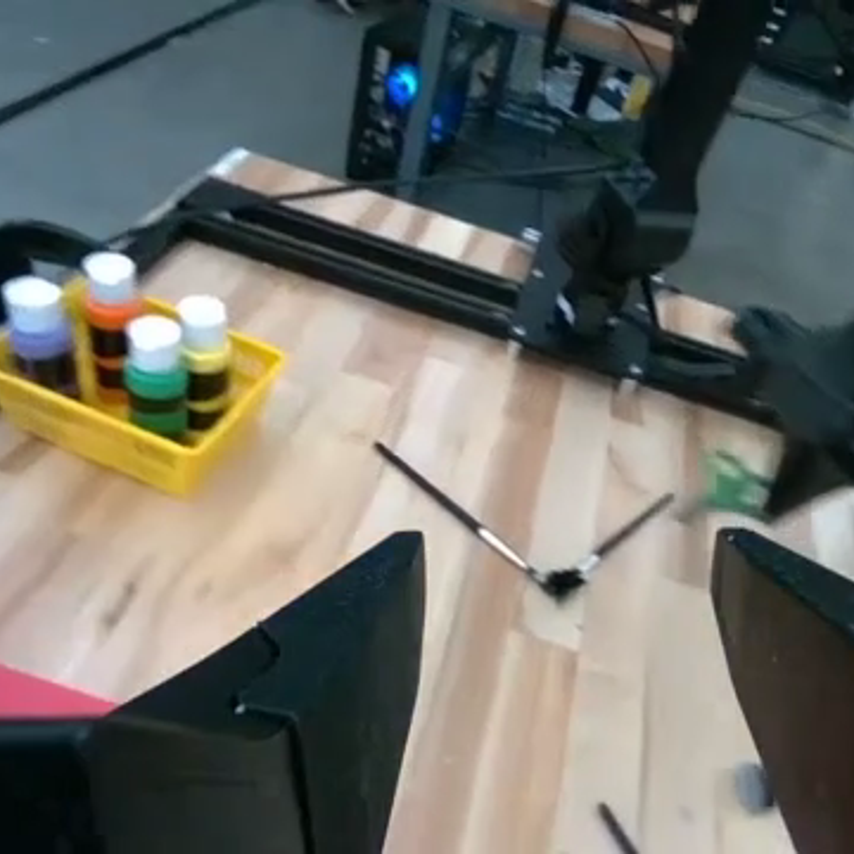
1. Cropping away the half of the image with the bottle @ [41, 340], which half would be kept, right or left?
right
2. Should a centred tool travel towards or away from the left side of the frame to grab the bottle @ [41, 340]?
towards
